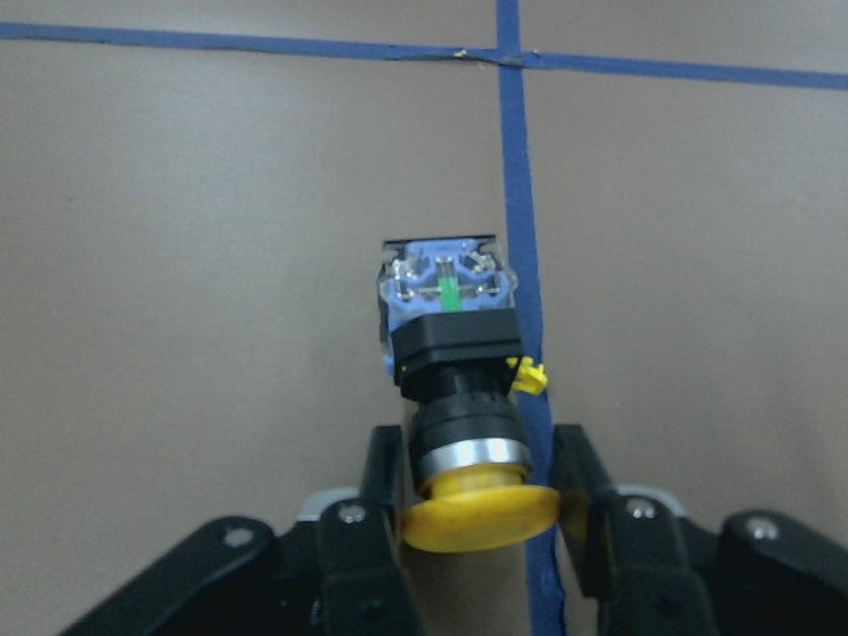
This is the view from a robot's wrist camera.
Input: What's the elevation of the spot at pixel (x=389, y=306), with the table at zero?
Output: About 2.8 centimeters.
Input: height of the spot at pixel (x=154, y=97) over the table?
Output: About 0.0 centimeters.
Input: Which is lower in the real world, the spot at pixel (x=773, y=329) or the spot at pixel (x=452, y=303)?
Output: The spot at pixel (x=773, y=329).
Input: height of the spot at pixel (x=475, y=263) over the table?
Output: About 3.1 centimeters.
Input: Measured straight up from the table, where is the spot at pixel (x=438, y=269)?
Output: About 3.1 centimeters.
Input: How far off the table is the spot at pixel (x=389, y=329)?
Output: About 2.4 centimeters.
